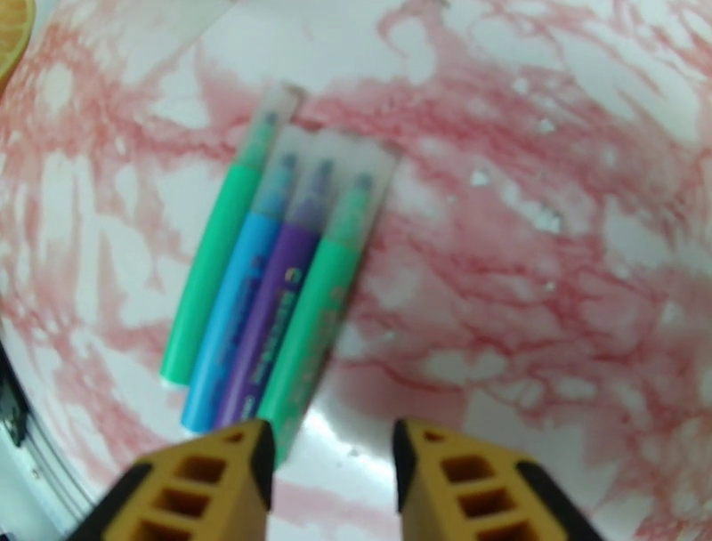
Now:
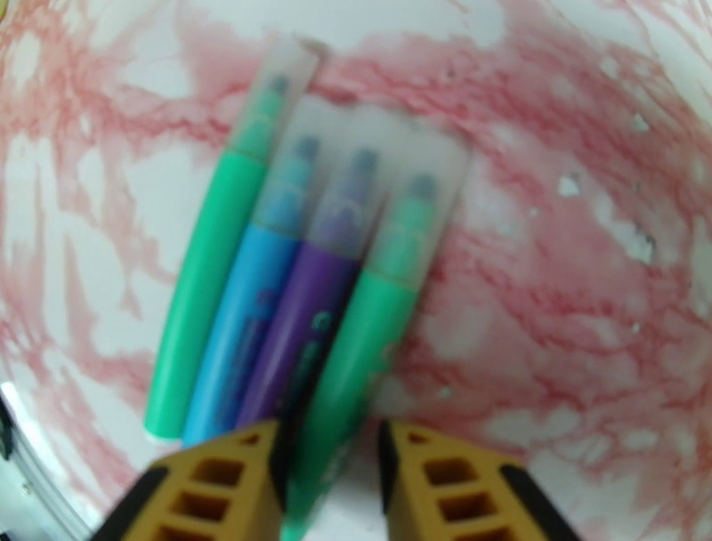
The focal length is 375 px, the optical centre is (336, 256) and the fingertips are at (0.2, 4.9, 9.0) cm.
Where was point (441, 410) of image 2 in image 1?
[388, 350]
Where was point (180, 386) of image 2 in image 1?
[190, 341]
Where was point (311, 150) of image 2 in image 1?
[291, 162]
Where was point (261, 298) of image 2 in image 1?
[254, 263]
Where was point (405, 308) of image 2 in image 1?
[350, 262]
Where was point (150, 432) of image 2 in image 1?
[165, 378]
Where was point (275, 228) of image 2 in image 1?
[265, 213]
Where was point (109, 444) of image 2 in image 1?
[125, 407]
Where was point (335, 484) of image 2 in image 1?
[305, 413]
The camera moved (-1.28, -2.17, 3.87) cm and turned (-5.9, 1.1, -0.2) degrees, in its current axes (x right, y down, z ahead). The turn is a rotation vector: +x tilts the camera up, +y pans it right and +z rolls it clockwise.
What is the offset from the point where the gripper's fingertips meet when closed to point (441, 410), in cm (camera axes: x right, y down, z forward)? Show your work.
Match in image 1: (388, 350)
Lens distortion: too large to triangulate
Estimated depth ≈ 9.1 cm
Right of the camera ≈ 2.9 cm
Down from the camera ≈ 4.2 cm
From the fingertips = (right, down, depth) - fingertips = (2.9, 4.2, 9.1) - (0.2, 4.9, 9.0) = (2.7, -0.7, 0.1) cm
Would the fingertips close on that exact spot? maybe
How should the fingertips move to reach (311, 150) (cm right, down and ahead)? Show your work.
Match in image 1: (291, 162)
Lens distortion: small
Without the rotation = (291, 162) rotated by (5.9, -1.1, 0.2) degrees = (283, 119)
Parallax in y = 119 - 150 = -31 px
Pixels from centre = 119 - 256 = -137 px
Depth = (focal length · move down - pixels from centre · move ahead) / parallax = (375 · (-2.17) - (-137) · 3.87) / (-31) = (-813.75 - (-530.19)) / (-31) = -283.56 / (-31) = 9.1 cm
Right of the camera = (x - centre x) · depth / focal length = (311 - 336) · 9.1 / 375 = -0.6 cm
Down from the camera = (y - centre y) · depth / focal length = (150 - 256) · 9.1 / 375 = -2.6 cm
From the fingertips = (right, down, depth) - fingertips = (-0.6, -2.6, 9.1) - (0.2, 4.9, 9.0) = (-0.8, -7.5, 0.1) cm
Would the fingertips close on that exact spot? no
